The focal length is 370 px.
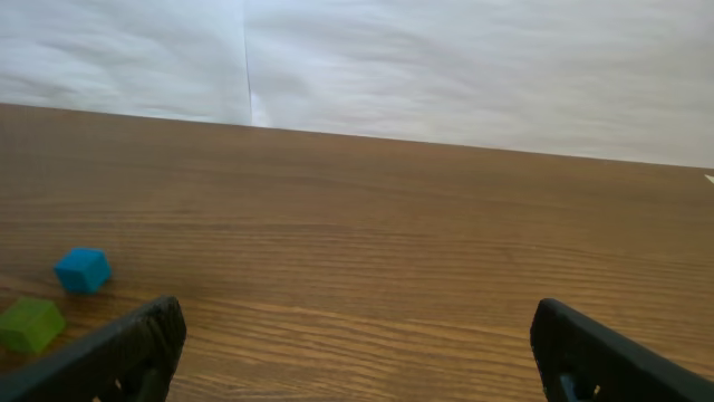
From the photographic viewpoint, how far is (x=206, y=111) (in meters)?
0.636

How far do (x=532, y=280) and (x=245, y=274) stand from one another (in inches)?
10.98

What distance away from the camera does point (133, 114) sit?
2.138 ft

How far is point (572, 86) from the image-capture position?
0.555 m

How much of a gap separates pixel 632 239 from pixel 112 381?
20.43 inches

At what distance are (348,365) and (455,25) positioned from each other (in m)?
0.477

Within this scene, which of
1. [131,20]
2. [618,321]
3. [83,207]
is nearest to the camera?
[618,321]

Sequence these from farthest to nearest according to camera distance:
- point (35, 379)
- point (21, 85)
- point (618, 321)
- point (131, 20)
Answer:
point (21, 85) > point (131, 20) > point (618, 321) > point (35, 379)

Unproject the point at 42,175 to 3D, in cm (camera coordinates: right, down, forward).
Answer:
(-39.8, -3.7, 46.2)

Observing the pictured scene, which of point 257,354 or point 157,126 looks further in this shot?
point 157,126

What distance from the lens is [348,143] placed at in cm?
60.5

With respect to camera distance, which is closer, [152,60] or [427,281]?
[427,281]

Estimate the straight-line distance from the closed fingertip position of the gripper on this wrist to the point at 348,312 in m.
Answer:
0.222

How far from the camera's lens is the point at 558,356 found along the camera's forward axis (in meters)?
0.084

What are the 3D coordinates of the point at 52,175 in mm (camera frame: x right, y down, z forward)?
(-386, -37, 463)

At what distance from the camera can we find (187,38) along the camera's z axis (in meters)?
0.569

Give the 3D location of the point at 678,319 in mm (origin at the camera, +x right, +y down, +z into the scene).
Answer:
(295, 105, 331)

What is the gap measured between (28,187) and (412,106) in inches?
20.90

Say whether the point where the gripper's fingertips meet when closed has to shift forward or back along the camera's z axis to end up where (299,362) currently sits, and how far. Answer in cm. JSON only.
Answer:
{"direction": "forward", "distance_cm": 17.1}

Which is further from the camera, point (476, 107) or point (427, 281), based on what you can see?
point (476, 107)

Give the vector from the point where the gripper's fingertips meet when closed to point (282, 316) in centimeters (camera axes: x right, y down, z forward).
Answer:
(-6.1, 6.3, 20.6)

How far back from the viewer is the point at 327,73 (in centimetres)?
57.8

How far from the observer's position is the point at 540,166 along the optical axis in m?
0.578

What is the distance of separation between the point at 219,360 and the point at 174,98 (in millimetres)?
515

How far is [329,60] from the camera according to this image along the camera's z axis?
1.859ft

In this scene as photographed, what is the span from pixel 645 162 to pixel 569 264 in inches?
14.83

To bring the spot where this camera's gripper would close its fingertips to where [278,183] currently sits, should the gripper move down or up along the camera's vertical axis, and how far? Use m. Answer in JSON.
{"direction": "up", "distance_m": 0.059}
